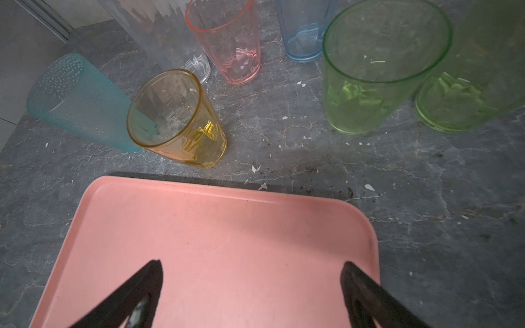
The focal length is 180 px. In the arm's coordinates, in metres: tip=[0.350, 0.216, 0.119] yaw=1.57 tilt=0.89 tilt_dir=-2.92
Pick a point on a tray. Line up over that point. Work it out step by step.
Tray: at (254, 252)
Where the gripper would land: (276, 257)
Offset right in the image ≈ -0.023 m
Offset up in the image ≈ 0.005 m
Image right, in the arm's axes = (cos(yaw), sin(yaw)) = (cos(1.57), sin(1.57)) = (0.001, 1.000)
Image up, in the arm's axes = (-sin(yaw), cos(yaw)) = (-1.000, 0.001)
Move = offset right * image right + offset up * image up = -0.023 * (0.001, 1.000) + 0.005 * (-1.000, 0.001) = (-0.005, -0.023) m
New position = tip + move = (0.350, 0.216) + (-0.005, -0.023) = (0.345, 0.193) m
Distance to move = sqrt((-0.005)^2 + (-0.023)^2) = 0.024 m
Already lined up (within 0.02 m)? 0.024 >= 0.02, so no
